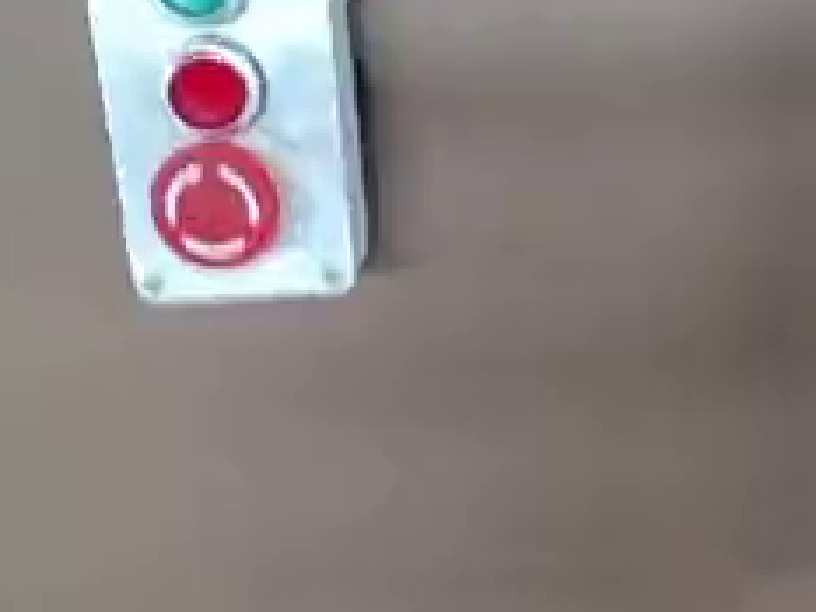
Q1. Not the length, the width: how wide is the big red emergency stop button seen at [215, 197]? Roughly is fine. Spell it out.
A1. Thirty-seven millimetres

Q2. How far into the scene is the big red emergency stop button seen at [215, 197], counting from the camera? Roughly is fine. Spell it out.
A2. Three hundred ninety-eight millimetres

